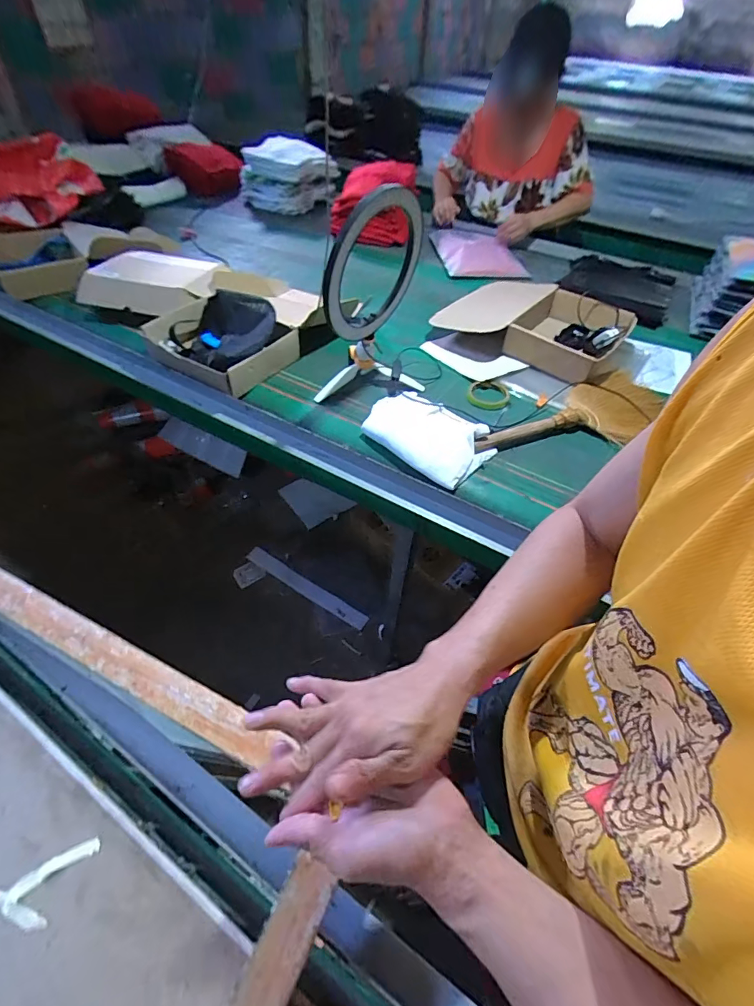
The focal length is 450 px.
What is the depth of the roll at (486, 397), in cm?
94.6
